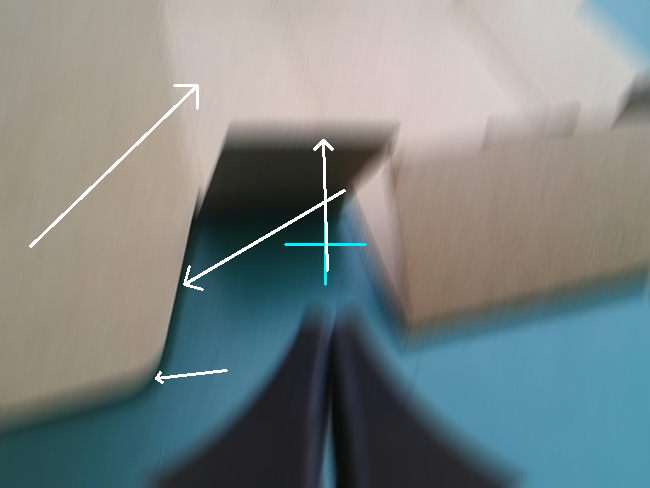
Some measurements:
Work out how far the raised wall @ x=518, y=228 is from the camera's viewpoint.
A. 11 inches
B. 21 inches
A. 11 inches

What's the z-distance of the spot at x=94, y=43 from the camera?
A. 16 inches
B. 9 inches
A. 16 inches

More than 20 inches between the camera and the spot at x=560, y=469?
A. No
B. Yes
A. No

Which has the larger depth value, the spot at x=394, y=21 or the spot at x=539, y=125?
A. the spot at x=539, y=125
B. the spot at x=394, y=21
B. the spot at x=394, y=21

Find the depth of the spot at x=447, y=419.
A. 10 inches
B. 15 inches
A. 10 inches

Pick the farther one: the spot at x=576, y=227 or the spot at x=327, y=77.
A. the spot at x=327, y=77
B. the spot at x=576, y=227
A. the spot at x=327, y=77

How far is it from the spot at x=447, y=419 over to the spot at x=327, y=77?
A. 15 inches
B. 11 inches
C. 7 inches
B. 11 inches

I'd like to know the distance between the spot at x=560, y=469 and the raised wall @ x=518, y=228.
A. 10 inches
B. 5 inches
B. 5 inches

